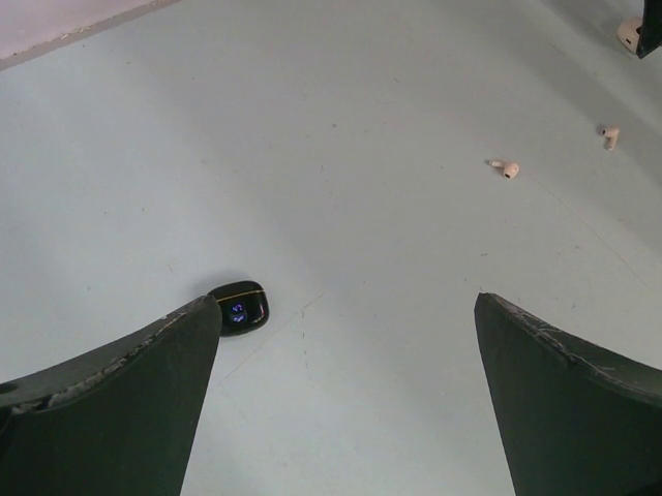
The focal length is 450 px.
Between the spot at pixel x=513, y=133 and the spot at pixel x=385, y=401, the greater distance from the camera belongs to the spot at pixel x=513, y=133.
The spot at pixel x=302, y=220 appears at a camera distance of 44.1 cm.
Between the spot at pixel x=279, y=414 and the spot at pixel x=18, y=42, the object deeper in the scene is the spot at pixel x=18, y=42.
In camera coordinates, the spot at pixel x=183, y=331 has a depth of 12.1 cm.
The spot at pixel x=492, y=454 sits 37.3 cm from the camera.
